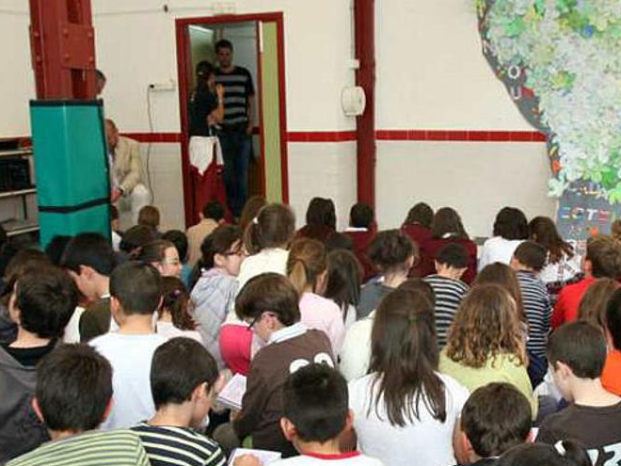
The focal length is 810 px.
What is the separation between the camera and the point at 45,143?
5400mm

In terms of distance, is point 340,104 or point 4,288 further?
point 340,104

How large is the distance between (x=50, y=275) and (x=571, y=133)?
5451 mm

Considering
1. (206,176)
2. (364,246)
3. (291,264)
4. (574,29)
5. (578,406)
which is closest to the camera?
(578,406)

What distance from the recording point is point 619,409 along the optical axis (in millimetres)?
2286

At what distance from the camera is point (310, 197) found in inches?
317

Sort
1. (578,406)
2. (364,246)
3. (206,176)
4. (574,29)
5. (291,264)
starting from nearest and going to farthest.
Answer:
(578,406)
(291,264)
(364,246)
(574,29)
(206,176)

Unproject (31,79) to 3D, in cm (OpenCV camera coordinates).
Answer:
(-299, -165, 873)

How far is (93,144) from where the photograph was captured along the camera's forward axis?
18.6 ft

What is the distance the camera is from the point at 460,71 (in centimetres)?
757

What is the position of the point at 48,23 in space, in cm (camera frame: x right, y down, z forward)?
(-176, -141, 547)

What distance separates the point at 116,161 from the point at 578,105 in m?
4.32

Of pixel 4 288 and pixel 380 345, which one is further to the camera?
pixel 4 288

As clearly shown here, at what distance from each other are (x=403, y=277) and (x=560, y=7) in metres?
4.15

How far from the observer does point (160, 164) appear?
8.65 metres

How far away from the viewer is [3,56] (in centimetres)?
833

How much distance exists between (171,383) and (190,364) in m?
0.07

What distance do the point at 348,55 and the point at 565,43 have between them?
6.55 ft

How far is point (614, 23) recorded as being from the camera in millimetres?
6780

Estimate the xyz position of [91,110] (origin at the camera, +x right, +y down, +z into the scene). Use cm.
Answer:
(-152, -85, 563)

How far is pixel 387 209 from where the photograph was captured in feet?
26.7

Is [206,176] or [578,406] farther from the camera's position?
[206,176]

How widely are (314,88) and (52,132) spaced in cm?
311
